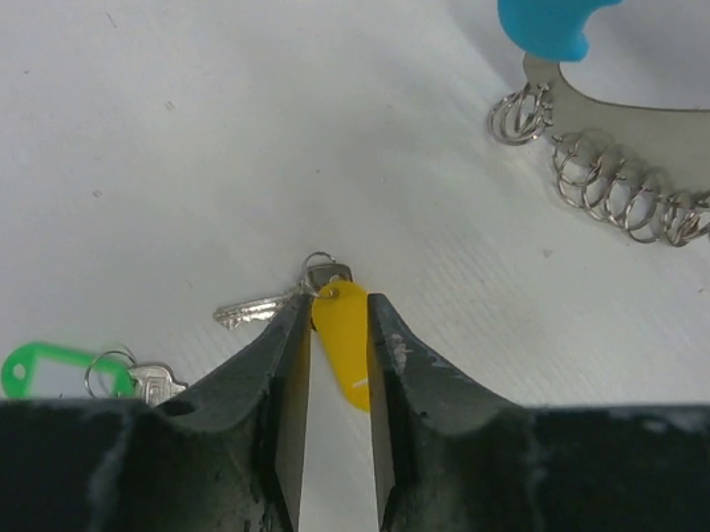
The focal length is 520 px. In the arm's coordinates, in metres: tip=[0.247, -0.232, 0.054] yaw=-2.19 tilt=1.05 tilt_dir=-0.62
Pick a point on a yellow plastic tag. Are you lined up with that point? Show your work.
Yellow plastic tag: pixel (339, 315)
Going straight down, the gripper lands at: (337, 309)
Gap right in the image ≈ 0.000 m
Gap up in the image ≈ -0.002 m
Image right, in the arm's axes = (cos(yaw), sin(yaw)) = (cos(-2.19), sin(-2.19)) = (-0.580, -0.814)
Image up, in the arm's axes = (-sin(yaw), cos(yaw)) = (0.814, -0.580)
Move = gap right × image right + gap up × image up = 0.000 × (-0.580, -0.814) + (-0.002) × (0.814, -0.580) = (-0.002, 0.001) m
Goal = tip + move = (0.247, -0.232) + (-0.002, 0.001) = (0.245, -0.231) m
Length of the move = √((-0.002)² + 0.001²) = 0.002 m
Lined up (within 0.02 m)? 0.002 < 0.02, so yes
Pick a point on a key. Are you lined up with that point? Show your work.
Key: pixel (155, 381)
Going straight down, the gripper lands at: (337, 309)
Gap right in the image ≈ -0.064 m
Gap up in the image ≈ -0.025 m
Image right, in the arm's axes = (cos(yaw), sin(yaw)) = (cos(-2.19), sin(-2.19)) = (-0.580, -0.814)
Image up, in the arm's axes = (-sin(yaw), cos(yaw)) = (0.814, -0.580)
Move = gap right × image right + gap up × image up = -0.064 × (-0.580, -0.814) + (-0.025) × (0.814, -0.580) = (0.017, 0.067) m
Goal = tip + move = (0.247, -0.232) + (0.017, 0.067) = (0.264, -0.165) m
Length of the move = √(0.017² + 0.067²) = 0.069 m
Lined up (within 0.02 m)? 0.069 ≥ 0.02, so no
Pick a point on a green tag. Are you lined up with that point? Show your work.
Green tag: pixel (43, 370)
Going straight down, the gripper lands at: (337, 309)
Gap right in the image ≈ -0.105 m
Gap up in the image ≈ -0.021 m
Image right, in the arm's axes = (cos(yaw), sin(yaw)) = (cos(-2.19), sin(-2.19)) = (-0.580, -0.814)
Image up, in the arm's axes = (-sin(yaw), cos(yaw)) = (0.814, -0.580)
Move = gap right × image right + gap up × image up = -0.105 × (-0.580, -0.814) + (-0.021) × (0.814, -0.580) = (0.044, 0.098) m
Goal = tip + move = (0.247, -0.232) + (0.044, 0.098) = (0.291, -0.134) m
Length of the move = √(0.044² + 0.098²) = 0.107 m
Lined up (within 0.02 m)? 0.107 ≥ 0.02, so no
